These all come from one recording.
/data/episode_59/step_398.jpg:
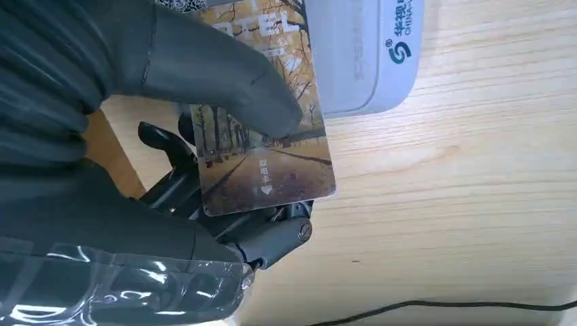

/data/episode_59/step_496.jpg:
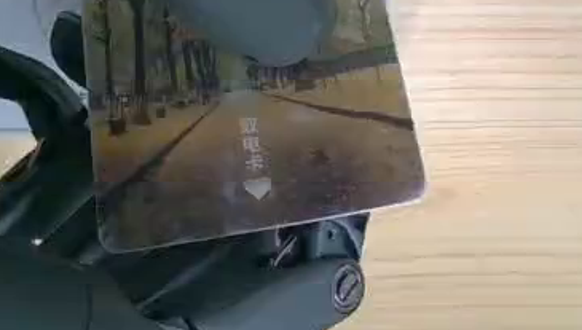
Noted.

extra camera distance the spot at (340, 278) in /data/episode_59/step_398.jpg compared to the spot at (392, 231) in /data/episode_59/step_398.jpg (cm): 4.6
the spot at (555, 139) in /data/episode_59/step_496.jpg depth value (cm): 22.7
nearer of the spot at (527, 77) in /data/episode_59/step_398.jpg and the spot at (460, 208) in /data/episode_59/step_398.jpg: spot at (527, 77) in /data/episode_59/step_398.jpg
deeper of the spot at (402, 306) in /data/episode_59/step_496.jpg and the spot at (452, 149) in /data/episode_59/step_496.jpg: spot at (402, 306) in /data/episode_59/step_496.jpg
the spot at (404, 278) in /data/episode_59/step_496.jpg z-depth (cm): 27.2
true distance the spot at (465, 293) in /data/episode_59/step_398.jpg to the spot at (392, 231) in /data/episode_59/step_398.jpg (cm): 12.6
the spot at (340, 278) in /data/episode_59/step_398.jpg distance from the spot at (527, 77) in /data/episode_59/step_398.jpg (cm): 21.1
